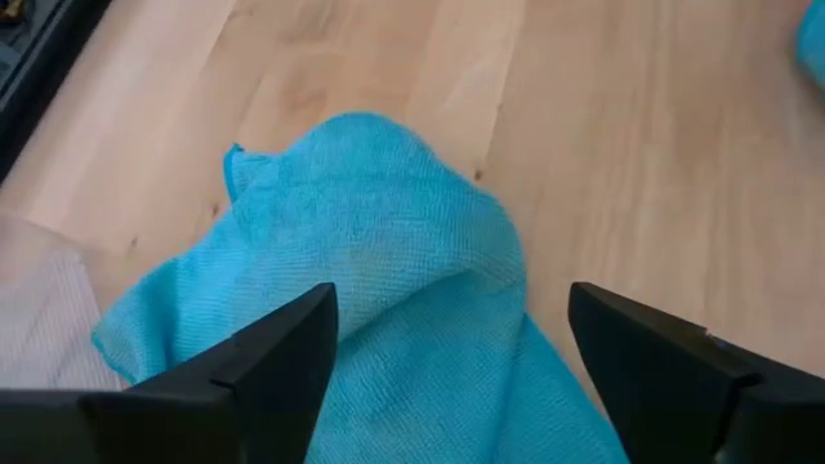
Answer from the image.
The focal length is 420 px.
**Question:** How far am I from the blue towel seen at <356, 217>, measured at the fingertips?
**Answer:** 2.2 inches

